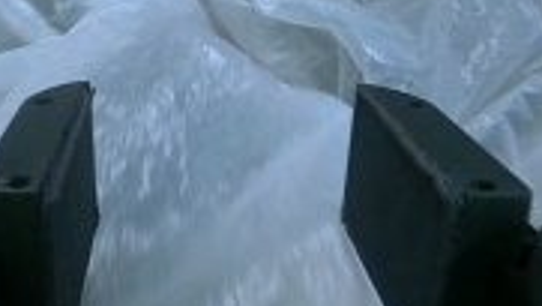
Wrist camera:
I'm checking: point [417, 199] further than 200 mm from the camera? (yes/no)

no

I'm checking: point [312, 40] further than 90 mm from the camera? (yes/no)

yes

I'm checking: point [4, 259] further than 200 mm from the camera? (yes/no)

no

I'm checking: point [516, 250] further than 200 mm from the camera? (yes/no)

no

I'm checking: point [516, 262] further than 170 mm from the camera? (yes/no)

no

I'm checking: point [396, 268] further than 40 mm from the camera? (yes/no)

yes

